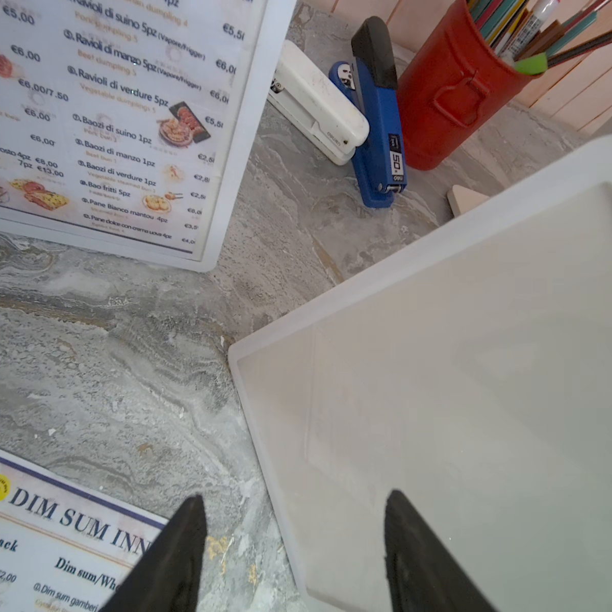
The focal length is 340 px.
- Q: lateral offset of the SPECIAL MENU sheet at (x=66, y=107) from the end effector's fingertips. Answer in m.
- Left by 0.102m
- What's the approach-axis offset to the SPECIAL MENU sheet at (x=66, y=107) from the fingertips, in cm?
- Around 11.3cm
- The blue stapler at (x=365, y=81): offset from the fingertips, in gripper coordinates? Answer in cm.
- Right by 6.5cm, up by 12.3cm and forward by 30.3cm
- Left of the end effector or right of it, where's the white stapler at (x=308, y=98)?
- Right
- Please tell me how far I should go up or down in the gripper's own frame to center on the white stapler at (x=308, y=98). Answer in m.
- Up by 0.109m
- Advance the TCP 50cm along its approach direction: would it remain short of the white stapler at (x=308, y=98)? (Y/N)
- N
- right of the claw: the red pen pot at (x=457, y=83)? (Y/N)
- Y
